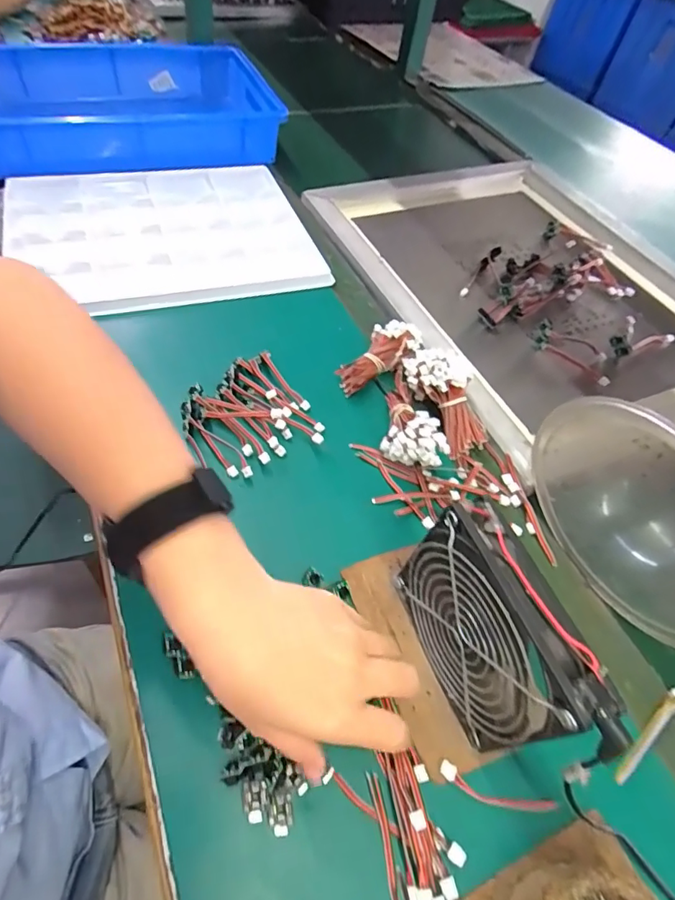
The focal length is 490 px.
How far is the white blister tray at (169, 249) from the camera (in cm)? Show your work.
Edges: (1, 252), (309, 235)
Real size ~ 39.0 cm
Size in pixels = sqrt((309 - 1)**2 + (252 - 235)**2) = 308 px
Distance from the camera = focal length * real size / size in pixels = 490 * 39.0 / 308 = 62.0 cm
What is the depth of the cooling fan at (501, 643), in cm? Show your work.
Edges: (454, 505), (607, 757)
Real size ~ 17.6 cm
Size in pixels = sqrt((607 - 454)**2 + (757 - 505)**2) = 295 px
Distance from the camera = focal length * real size / size in pixels = 490 * 17.6 / 295 = 29.2 cm
